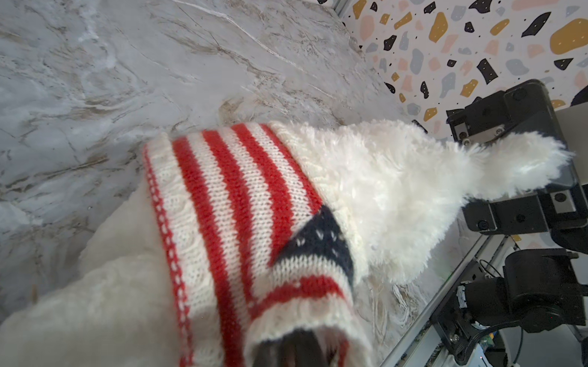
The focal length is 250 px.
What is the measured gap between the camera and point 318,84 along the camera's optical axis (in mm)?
538

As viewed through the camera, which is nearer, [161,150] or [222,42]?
[161,150]

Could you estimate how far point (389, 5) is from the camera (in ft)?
2.381

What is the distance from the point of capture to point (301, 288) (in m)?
0.084

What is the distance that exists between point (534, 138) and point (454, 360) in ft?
1.177

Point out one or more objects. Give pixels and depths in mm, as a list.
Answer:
- red-and-white striped sweater (237, 201): 100 mm

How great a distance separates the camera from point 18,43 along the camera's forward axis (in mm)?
275

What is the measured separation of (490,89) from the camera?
0.618 m

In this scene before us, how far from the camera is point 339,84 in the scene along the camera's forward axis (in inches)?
22.93

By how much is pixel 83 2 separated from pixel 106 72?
12.3 centimetres

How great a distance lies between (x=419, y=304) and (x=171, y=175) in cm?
42.0

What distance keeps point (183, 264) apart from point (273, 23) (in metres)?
0.595

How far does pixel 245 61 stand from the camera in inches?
17.94

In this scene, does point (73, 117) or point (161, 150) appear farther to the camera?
point (73, 117)

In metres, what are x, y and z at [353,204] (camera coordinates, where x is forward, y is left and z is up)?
(0.122, -0.029, -0.010)

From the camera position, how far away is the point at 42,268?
203 mm

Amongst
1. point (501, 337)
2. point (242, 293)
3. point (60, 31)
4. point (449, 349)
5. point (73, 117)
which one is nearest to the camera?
point (242, 293)

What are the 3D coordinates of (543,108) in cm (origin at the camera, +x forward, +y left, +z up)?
(17.6, -16.9, 4.8)
